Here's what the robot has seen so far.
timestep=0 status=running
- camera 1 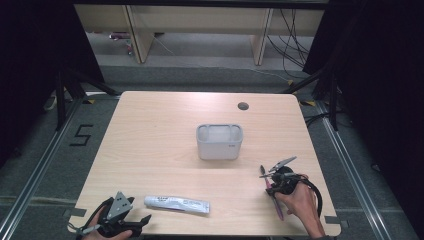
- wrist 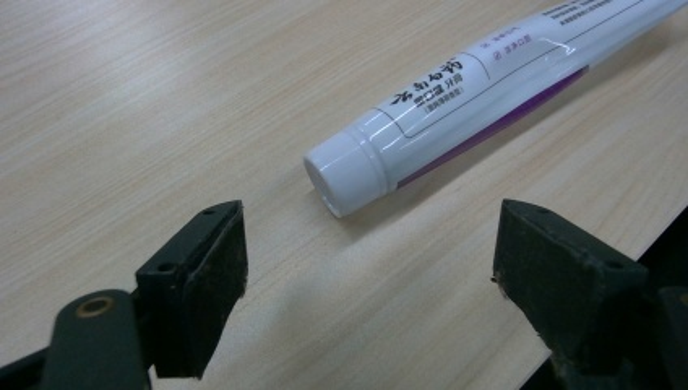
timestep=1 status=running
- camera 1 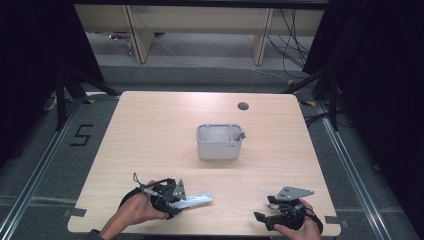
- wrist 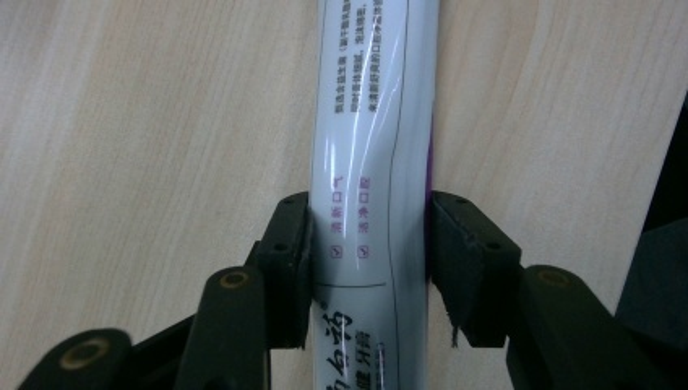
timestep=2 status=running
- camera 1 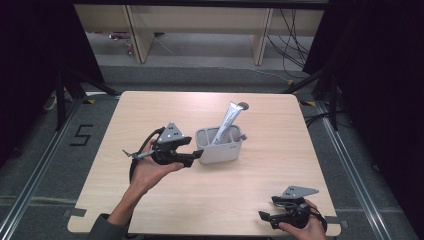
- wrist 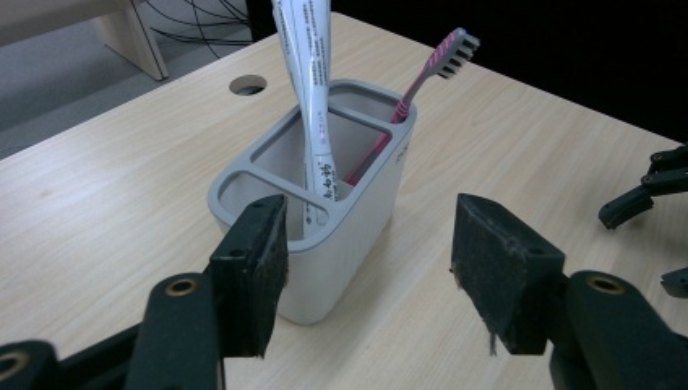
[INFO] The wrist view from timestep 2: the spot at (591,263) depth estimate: 30.0 centimeters
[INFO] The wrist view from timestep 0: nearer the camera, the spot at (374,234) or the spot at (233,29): The spot at (374,234)
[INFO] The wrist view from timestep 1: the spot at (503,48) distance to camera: 11.4 centimeters
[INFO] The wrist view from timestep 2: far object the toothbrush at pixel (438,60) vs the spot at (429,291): The spot at (429,291)
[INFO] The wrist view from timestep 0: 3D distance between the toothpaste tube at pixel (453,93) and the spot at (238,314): 11.0 centimeters
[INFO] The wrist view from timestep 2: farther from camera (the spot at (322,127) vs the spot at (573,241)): The spot at (573,241)
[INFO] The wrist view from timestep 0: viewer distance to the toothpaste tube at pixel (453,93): 12.8 centimeters
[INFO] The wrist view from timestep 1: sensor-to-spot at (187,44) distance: 12.1 centimeters
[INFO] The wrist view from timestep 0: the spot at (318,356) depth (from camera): 11.6 centimeters
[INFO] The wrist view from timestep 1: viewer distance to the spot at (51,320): 12.2 centimeters
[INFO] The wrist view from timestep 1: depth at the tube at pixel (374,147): 7.7 centimeters
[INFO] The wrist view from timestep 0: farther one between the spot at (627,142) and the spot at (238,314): The spot at (627,142)
